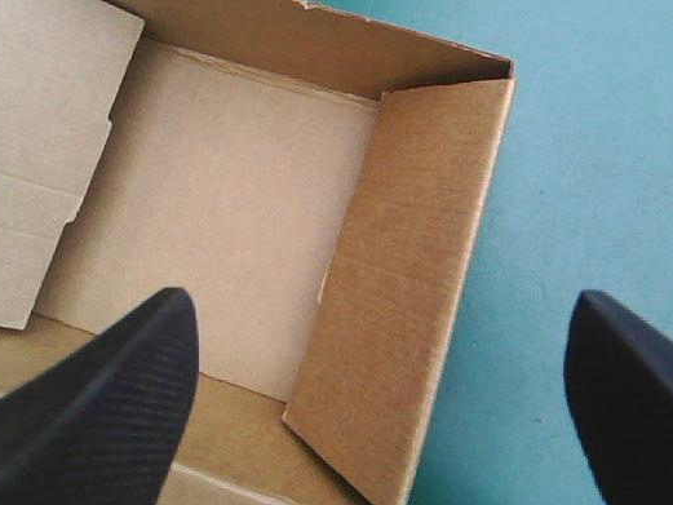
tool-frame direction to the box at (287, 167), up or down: down
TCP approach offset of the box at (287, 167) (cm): 25.0
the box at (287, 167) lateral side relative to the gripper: left
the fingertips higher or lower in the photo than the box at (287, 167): lower
